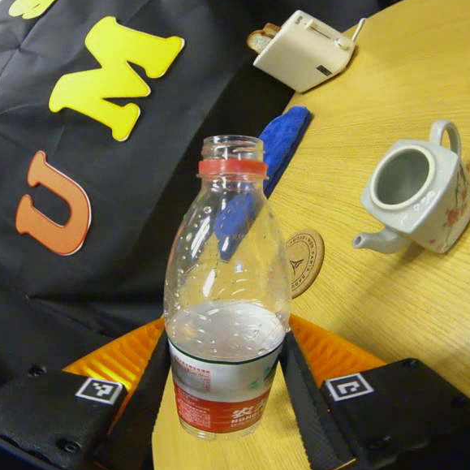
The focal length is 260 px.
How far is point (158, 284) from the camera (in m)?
0.717
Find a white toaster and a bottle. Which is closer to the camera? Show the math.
White toaster: at (305, 49), depth ≈ 36.7 cm
Bottle: at (227, 296), depth ≈ 9.3 cm
Compare the depths: 9.3 < 36.7
Answer: bottle
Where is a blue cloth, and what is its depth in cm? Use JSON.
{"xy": [282, 142], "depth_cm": 47.2}
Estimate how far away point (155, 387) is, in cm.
7.9
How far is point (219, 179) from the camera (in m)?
0.100
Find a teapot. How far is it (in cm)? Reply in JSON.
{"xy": [422, 195], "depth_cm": 9.8}
